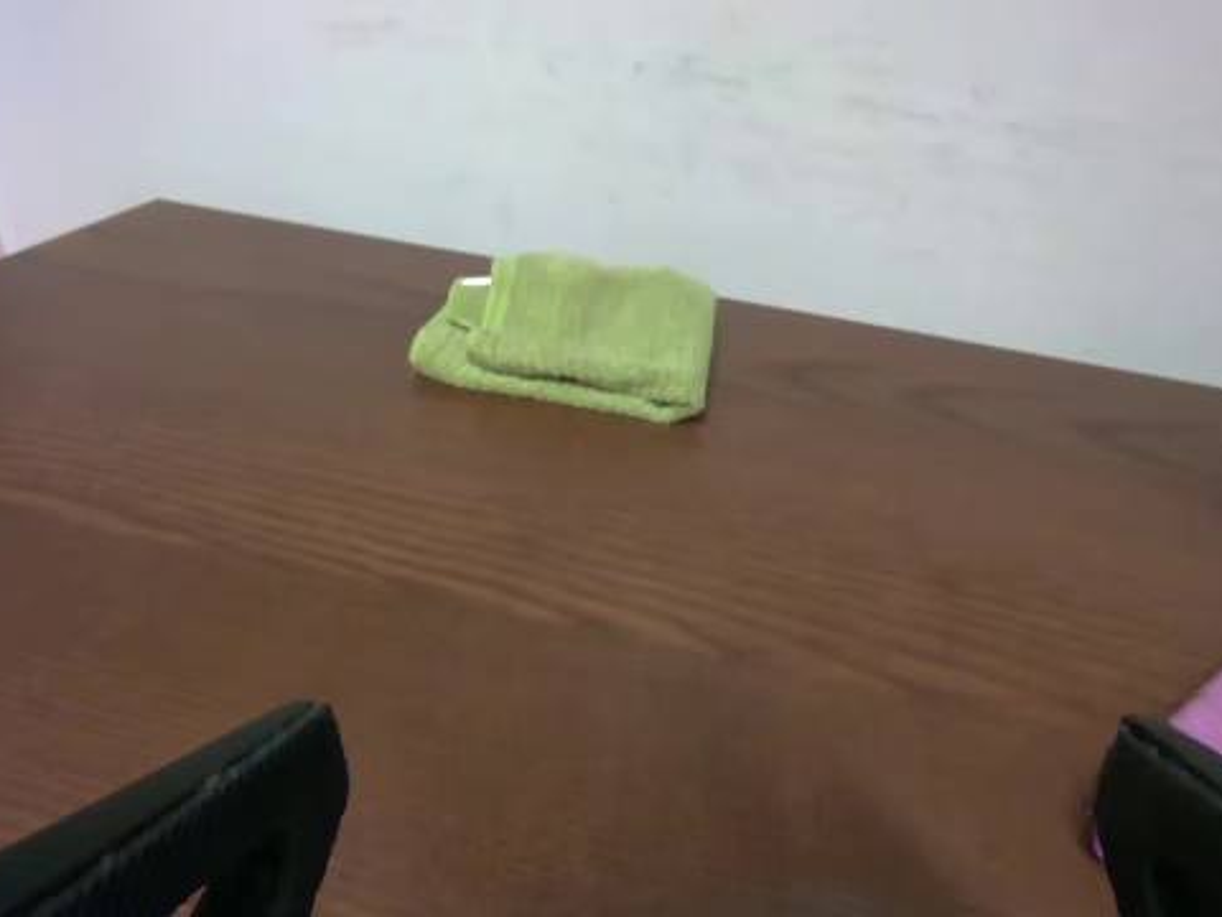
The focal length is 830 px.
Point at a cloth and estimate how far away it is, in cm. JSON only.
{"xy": [584, 334], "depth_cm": 48.0}
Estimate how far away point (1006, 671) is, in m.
0.338
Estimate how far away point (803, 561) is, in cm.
38.0
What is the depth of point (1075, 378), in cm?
58.0
